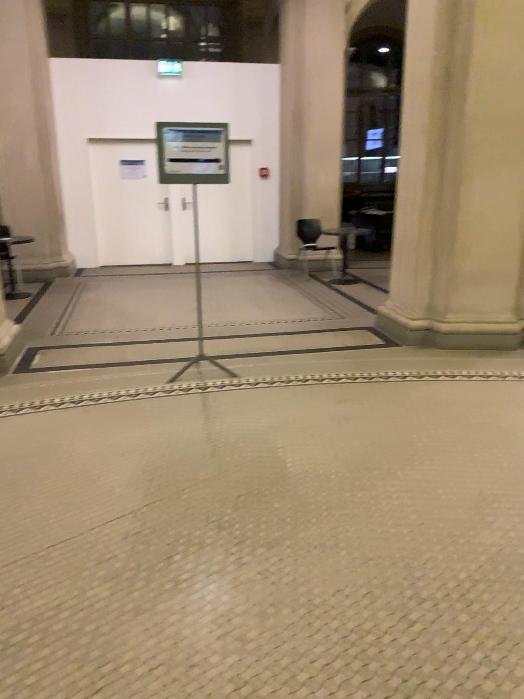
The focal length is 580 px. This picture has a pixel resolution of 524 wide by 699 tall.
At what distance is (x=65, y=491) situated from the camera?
9.24ft

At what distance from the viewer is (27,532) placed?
2.50 meters

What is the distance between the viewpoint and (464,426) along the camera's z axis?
3.49 meters

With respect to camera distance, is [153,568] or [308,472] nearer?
[153,568]

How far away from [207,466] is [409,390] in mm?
1720

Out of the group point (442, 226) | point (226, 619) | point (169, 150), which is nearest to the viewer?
point (226, 619)

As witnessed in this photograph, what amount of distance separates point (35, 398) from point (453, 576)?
9.61 ft

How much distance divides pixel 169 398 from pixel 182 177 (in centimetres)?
155

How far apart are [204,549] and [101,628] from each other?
533mm

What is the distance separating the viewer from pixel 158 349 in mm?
4938

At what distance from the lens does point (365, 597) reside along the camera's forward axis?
6.85 feet

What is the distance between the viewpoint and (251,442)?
131 inches

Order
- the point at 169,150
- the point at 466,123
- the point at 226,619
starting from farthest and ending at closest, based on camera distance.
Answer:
1. the point at 466,123
2. the point at 169,150
3. the point at 226,619

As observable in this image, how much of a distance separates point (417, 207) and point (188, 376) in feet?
7.91

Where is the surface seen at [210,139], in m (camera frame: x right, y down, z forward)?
(-0.36, -1.42, 4.04)

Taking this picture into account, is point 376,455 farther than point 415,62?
No

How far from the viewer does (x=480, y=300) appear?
4.91m

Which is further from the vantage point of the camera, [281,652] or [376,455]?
[376,455]

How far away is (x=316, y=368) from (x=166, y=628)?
2.76m

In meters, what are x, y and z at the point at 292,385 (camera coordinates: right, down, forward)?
(0.23, 0.31, 4.20)

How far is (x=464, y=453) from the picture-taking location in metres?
3.15

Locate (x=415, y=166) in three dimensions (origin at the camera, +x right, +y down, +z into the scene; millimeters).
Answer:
(1289, -1466, 4824)

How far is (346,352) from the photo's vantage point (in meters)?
4.88
